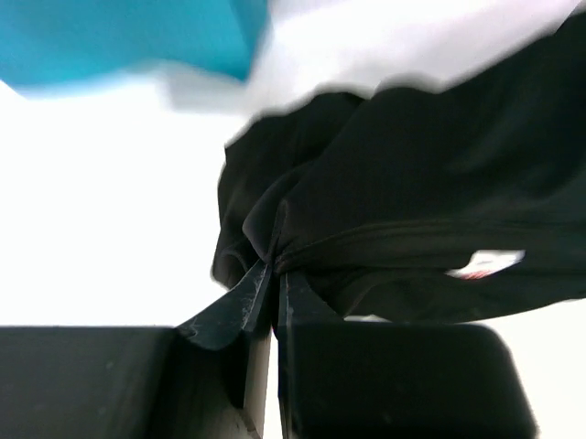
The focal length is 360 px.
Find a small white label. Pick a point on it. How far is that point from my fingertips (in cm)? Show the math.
Where the fingertips would meet: at (276, 266), depth ≈ 14.9 cm
Small white label: at (487, 262), depth ≈ 18.4 cm
Ahead = object depth − fingertip depth = 18.4 − 14.9 = 3.5 cm
Right of the fingertips ≈ 10.8 cm
Down from the fingertips ≈ 0.3 cm
Distance = √(ahead² + right² + down²) = √(3.5² + 10.8² + 0.3²) = 11.4 cm
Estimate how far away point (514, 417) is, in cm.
3.0
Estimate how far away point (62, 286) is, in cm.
32.2
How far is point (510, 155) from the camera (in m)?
0.17
